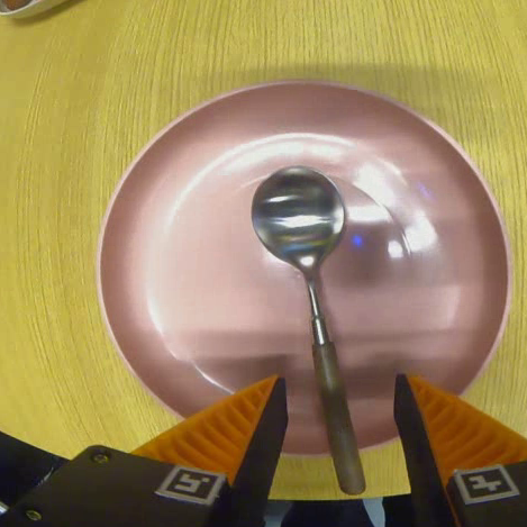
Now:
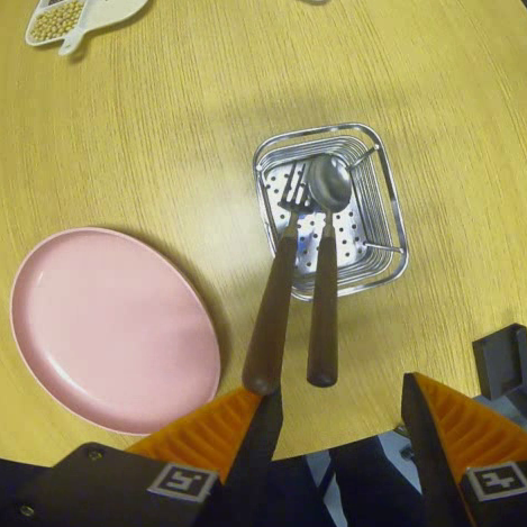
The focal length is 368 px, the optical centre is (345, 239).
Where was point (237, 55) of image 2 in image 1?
out of view
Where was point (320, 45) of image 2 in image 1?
out of view
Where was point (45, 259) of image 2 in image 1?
[219, 120]
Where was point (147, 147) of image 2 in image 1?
[424, 33]
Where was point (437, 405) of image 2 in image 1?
on the gripper
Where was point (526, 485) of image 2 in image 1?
on the gripper
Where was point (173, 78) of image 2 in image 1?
out of view
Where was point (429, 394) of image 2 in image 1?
on the gripper
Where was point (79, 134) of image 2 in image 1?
out of view
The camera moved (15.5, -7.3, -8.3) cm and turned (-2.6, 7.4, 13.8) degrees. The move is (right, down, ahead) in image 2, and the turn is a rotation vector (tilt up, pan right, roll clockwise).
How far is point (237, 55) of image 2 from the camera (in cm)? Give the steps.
In image 1: out of view, so can't triangulate
Estimated depth ~ 28.6 cm
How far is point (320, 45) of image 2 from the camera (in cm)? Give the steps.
In image 1: out of view, so can't triangulate
Estimated depth ~ 29.9 cm
